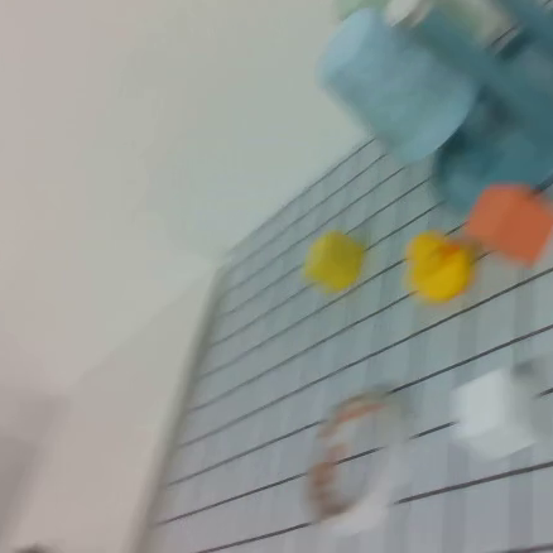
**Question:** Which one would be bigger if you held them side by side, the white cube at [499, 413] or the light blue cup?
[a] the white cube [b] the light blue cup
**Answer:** b

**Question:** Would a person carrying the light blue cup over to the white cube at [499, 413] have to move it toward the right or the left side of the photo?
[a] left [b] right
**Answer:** b

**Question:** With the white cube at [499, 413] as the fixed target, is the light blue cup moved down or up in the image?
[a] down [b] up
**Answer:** a

